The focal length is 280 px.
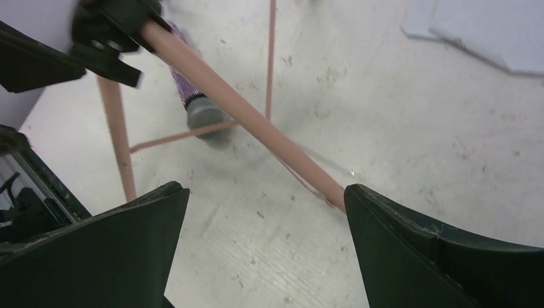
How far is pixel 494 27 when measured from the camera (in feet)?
0.943

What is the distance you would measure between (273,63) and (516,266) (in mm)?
373

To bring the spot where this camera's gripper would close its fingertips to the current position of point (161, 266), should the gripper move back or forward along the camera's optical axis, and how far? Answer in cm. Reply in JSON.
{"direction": "back", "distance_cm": 3.2}

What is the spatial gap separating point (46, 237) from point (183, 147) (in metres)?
0.353

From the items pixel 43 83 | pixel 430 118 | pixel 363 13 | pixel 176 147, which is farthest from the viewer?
pixel 176 147

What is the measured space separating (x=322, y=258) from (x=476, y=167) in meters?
0.176

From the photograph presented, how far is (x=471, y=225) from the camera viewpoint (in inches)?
9.96

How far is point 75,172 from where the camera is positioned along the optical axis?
0.493 m

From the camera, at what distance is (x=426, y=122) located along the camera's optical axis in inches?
11.51

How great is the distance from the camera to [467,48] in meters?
0.291

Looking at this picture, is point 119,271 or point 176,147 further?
point 176,147

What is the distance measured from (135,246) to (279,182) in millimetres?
250

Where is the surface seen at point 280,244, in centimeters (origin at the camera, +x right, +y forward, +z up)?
(1.1, 31.6, -10.4)

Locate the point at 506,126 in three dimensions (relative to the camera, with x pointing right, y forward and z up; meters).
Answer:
(0.227, 0.264, 0.026)

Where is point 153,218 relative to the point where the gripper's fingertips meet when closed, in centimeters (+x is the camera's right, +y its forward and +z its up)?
(-4.2, -4.1, -0.7)

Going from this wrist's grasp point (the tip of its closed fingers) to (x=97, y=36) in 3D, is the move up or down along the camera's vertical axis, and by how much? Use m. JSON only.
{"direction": "up", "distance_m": 0.080}

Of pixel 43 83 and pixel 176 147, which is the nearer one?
pixel 43 83

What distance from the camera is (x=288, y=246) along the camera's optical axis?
1.025 ft

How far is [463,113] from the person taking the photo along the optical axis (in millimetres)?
281

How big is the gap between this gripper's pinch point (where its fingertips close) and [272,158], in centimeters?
20.1

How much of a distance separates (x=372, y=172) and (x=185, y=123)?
0.905ft

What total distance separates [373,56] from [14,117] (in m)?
0.757

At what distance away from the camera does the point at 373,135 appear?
31.0 cm

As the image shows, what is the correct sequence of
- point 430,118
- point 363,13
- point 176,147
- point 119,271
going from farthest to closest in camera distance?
point 176,147 → point 363,13 → point 430,118 → point 119,271

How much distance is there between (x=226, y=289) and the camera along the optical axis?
0.326 meters

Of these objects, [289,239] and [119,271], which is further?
[289,239]

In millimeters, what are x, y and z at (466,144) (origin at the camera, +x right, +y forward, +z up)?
(194, 273, 9)
